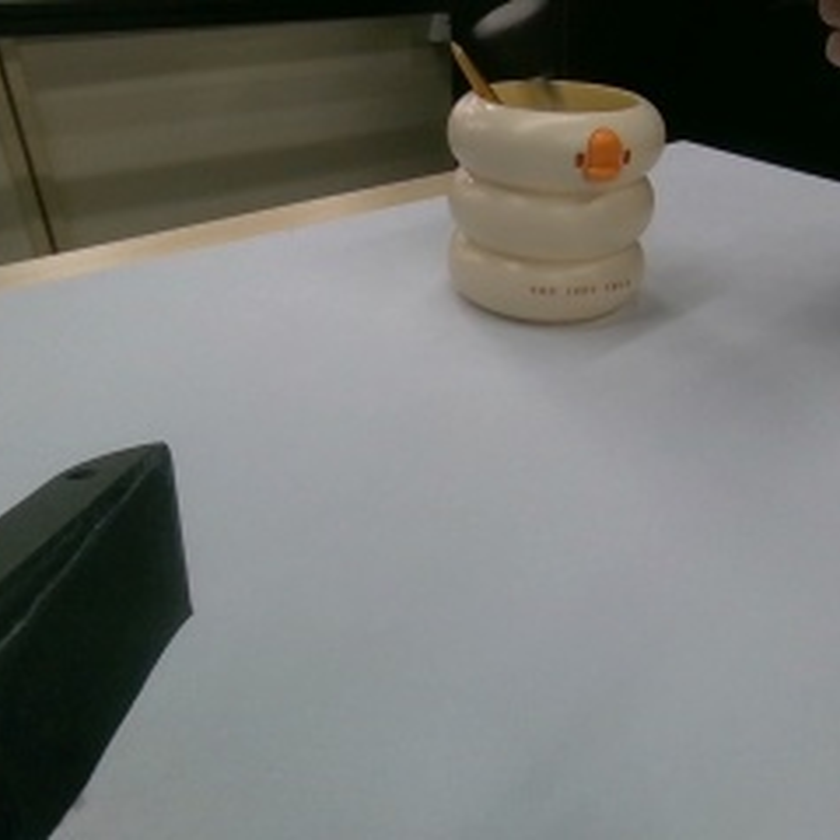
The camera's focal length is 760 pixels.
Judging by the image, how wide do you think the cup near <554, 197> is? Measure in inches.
Around 3.7 in, I'd say.
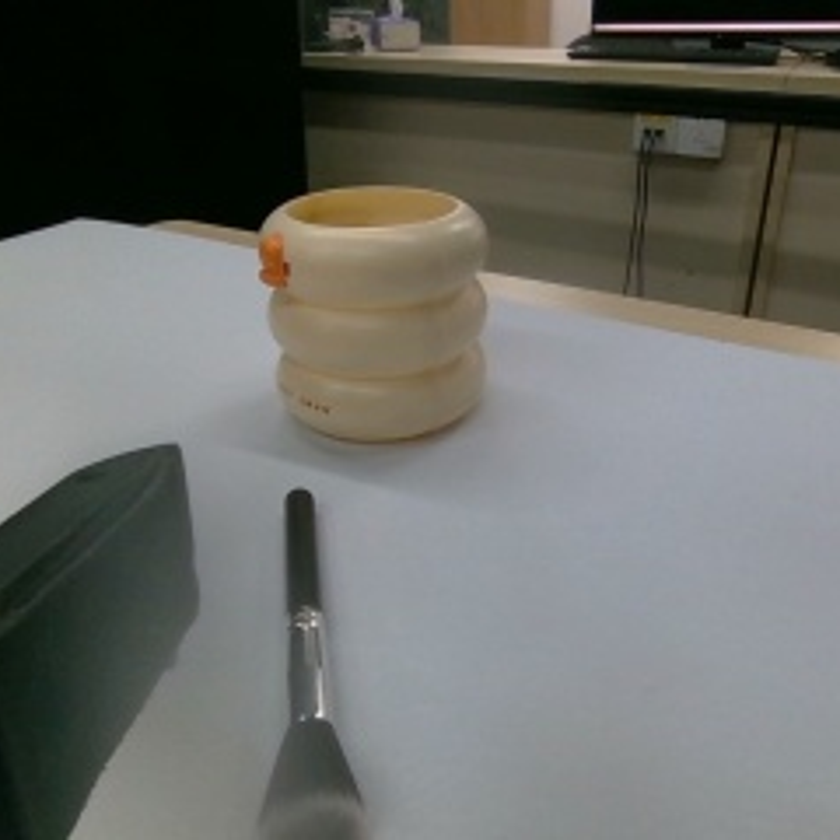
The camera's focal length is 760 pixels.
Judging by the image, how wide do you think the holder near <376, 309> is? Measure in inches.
Around 3.7 in, I'd say.
